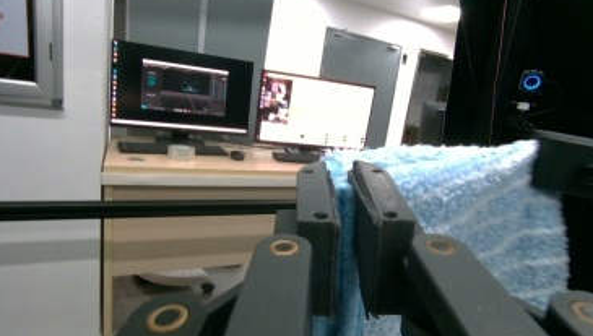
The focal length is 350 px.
<question>depth of pixel (x=225, y=159)</question>
<answer>roughly 149.6 centimetres</answer>
<question>What is the direct line distance between the blue cloth near (x=454, y=213) and pixel (x=341, y=263)?</question>
<answer>roughly 6.7 centimetres</answer>
<question>Can you tell how far the blue cloth near (x=454, y=213) is from the camera?</question>
<answer>roughly 13.7 centimetres</answer>
<question>Measure pixel (x=585, y=122) to pixel (x=148, y=184), straight line.</question>
<answer>roughly 153.8 centimetres</answer>
<question>Looking at this photo, what's the depth of pixel (x=585, y=122)?</question>
<answer>roughly 121.7 centimetres</answer>
<question>Does pixel (x=236, y=81) or pixel (x=86, y=36) sit farther from the camera?</question>
<answer>pixel (x=236, y=81)</answer>
<question>Which is closer: pixel (x=406, y=249), pixel (x=148, y=184)?</question>
<answer>pixel (x=406, y=249)</answer>
